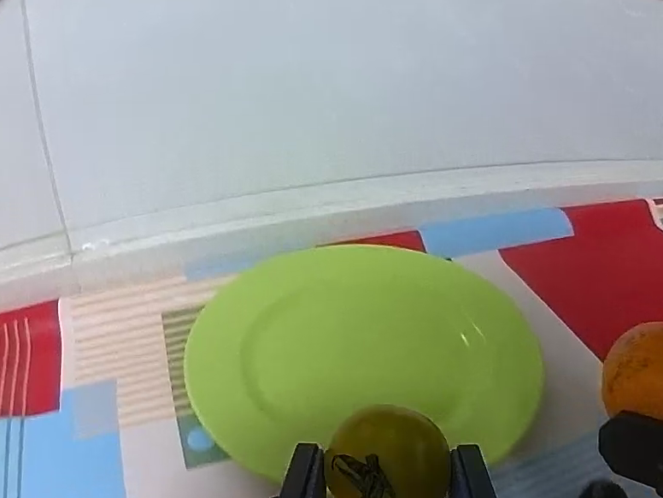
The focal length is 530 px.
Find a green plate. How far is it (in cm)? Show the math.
Location: (323, 334)
Edge pixels: (185, 374), (537, 342)
Span in the image = sqrt((537 - 185)^2 + (374 - 342)^2) = 353 px
Physical span: about 21.6 cm
Distance from the camera = focal length * physical span / span in the image = 530 * 21.6 / 353 = 32.4 cm
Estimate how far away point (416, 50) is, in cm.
34.7
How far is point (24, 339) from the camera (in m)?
0.307
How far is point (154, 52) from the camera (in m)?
0.277
